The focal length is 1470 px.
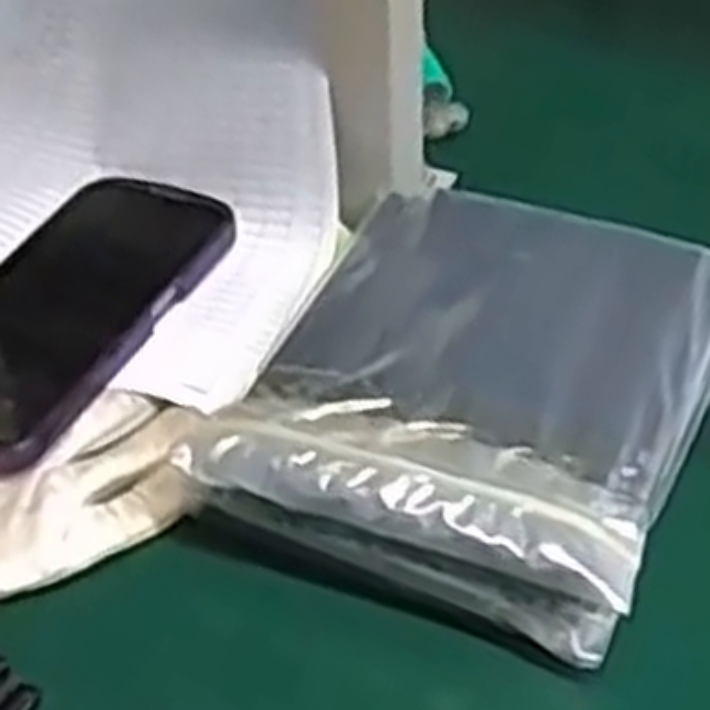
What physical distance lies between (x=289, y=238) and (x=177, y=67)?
0.122 m

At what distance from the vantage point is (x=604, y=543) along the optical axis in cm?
46.5

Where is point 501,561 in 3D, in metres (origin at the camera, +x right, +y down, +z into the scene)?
(0.045, 0.065, 0.465)

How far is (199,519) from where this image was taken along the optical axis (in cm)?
52.6

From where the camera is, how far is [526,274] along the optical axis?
0.564 meters

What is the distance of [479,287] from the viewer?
0.570m

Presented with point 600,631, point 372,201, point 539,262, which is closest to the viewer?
point 600,631

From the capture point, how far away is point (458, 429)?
0.494 m

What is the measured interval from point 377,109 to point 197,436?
185mm

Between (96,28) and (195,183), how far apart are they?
0.379ft

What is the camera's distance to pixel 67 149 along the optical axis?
696mm

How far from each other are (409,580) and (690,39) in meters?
0.472

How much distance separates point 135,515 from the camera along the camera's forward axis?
0.525 meters

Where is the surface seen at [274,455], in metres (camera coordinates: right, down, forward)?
(-0.027, 0.033, 0.489)

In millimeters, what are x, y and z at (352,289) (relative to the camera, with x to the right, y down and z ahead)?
(-1, -25, 570)

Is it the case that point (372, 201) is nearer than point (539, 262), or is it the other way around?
point (539, 262)

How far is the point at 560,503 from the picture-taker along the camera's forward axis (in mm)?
474

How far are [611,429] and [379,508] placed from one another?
0.085 meters

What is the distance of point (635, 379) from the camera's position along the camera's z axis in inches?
20.40

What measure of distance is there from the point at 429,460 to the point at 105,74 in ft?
1.044

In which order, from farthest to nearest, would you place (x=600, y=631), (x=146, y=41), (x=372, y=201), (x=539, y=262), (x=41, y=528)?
(x=146, y=41)
(x=372, y=201)
(x=539, y=262)
(x=41, y=528)
(x=600, y=631)

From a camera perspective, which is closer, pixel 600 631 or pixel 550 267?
pixel 600 631

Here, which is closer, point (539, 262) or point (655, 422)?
point (655, 422)
